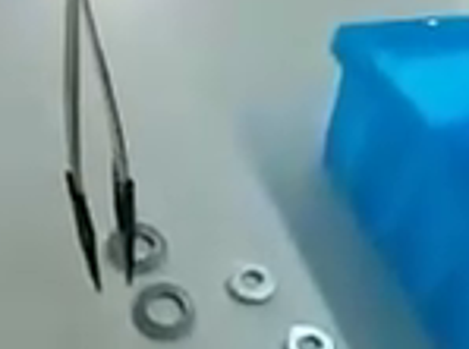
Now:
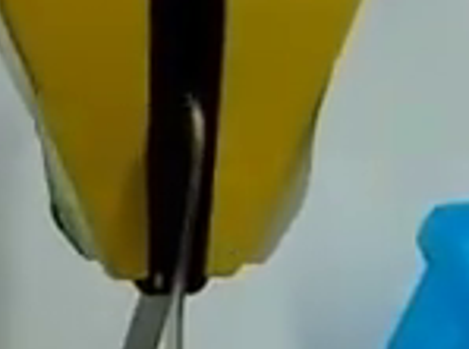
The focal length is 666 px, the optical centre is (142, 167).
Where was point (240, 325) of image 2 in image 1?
[197, 140]
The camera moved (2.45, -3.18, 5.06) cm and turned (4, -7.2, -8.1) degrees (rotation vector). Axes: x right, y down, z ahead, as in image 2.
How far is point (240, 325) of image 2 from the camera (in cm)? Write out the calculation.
Match in image 1: (197, 140)
Lens distortion: small
Without the rotation = (197, 140) rotated by (-4, 7.2, 8.1) degrees = (282, 201)
Shift in y = 201 - 325 = -124 px
Pixels from centre = 201 - 167 = 34 px
Depth = (focal length × move down - pixels from centre × move ahead) / shift = (666 × (-3.18) - 34 × 5.06) / (-124) = (-2117.88 - 172.04) / (-124) = -2289.92 / (-124) = 18.5 cm
